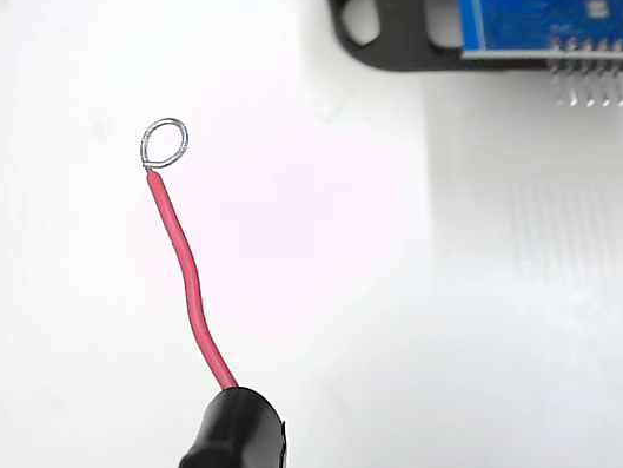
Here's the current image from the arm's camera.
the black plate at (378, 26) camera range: 31.9 cm.
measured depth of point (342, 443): 27.9 cm.
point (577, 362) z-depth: 27.5 cm.
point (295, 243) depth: 31.7 cm.
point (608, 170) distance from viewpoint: 30.5 cm.
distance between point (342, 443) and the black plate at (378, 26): 16.4 cm.
